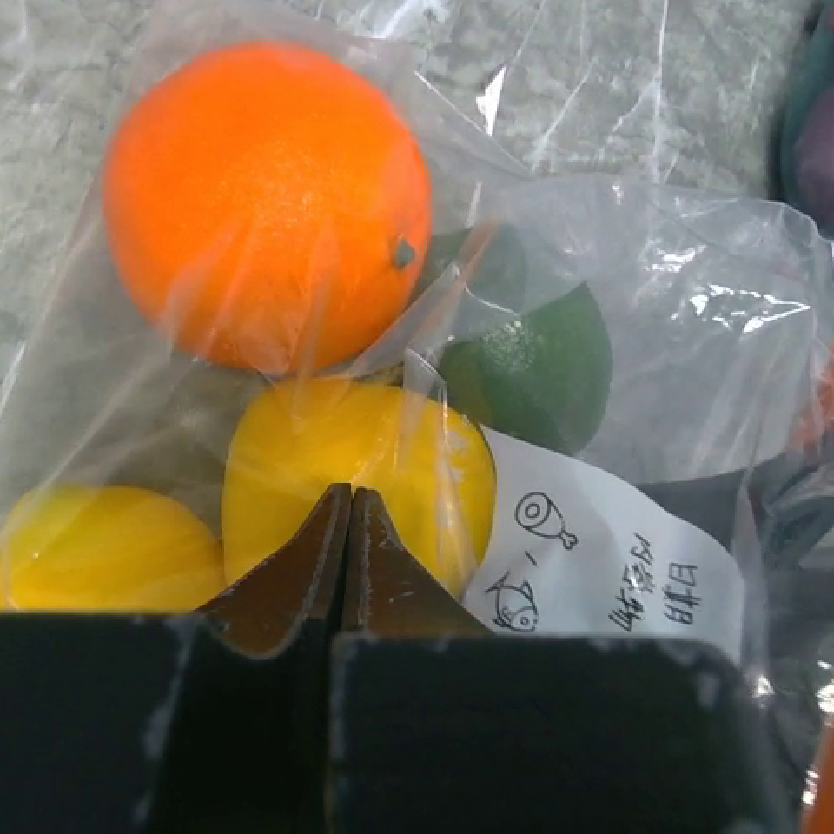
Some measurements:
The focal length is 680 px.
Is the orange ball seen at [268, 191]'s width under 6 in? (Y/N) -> Y
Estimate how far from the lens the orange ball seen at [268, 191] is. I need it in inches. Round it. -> About 6 in
